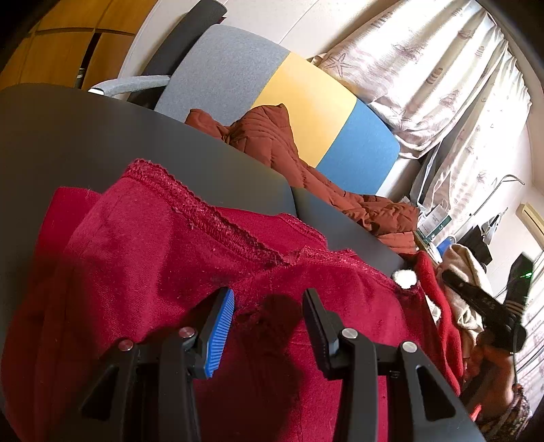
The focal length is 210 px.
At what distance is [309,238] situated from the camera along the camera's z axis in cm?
20.7

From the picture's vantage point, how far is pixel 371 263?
1.149 feet

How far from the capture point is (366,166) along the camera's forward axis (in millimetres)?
910

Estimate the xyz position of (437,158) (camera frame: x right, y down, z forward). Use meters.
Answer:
(1.146, -0.526, 0.992)

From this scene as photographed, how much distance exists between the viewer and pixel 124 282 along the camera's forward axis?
9.2 cm

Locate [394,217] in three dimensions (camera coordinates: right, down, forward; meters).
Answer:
(0.336, -0.051, 0.479)

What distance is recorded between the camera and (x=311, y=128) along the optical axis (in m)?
0.79

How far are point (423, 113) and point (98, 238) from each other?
4.347 ft

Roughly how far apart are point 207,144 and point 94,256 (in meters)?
0.26

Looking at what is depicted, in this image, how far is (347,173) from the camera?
36.05 inches

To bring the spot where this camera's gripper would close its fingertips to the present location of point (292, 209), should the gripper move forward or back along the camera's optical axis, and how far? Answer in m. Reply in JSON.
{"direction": "forward", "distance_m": 0.188}

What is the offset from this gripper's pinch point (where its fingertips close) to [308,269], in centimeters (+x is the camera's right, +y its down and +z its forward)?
(3.1, -1.0, 2.6)

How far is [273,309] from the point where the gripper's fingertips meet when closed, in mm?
12

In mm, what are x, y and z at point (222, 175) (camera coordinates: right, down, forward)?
(-59, -80, 260)

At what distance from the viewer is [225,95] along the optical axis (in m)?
0.68

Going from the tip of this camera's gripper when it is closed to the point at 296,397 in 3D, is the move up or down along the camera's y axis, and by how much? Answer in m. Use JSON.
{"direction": "down", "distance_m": 0.056}

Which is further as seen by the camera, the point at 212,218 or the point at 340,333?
the point at 212,218

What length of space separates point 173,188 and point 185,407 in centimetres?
13.4

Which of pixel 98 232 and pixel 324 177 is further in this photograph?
pixel 324 177

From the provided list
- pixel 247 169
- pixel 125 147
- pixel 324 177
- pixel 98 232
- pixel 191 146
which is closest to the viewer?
pixel 98 232

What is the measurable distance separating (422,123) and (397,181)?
20.76 inches

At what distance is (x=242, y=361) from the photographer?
0.332ft

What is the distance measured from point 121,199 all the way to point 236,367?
0.423 feet

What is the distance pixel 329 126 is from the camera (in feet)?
2.61

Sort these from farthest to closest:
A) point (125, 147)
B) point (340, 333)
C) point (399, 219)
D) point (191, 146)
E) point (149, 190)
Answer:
point (399, 219), point (191, 146), point (125, 147), point (149, 190), point (340, 333)

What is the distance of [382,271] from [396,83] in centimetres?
98.0

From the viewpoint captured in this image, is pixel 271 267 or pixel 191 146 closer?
pixel 271 267
